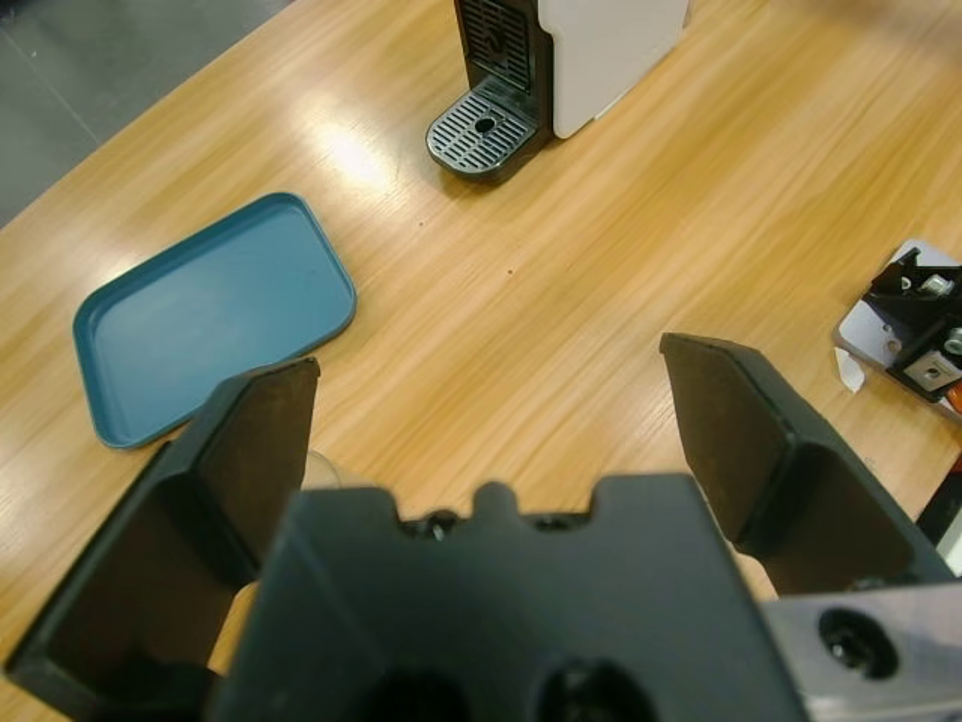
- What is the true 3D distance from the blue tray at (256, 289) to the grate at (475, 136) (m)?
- I'd say 0.239 m.
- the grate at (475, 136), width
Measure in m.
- Probably around 0.073 m.
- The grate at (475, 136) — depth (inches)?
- I'd estimate 15.5 in.
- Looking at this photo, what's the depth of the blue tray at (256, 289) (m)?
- About 0.401 m from the camera.
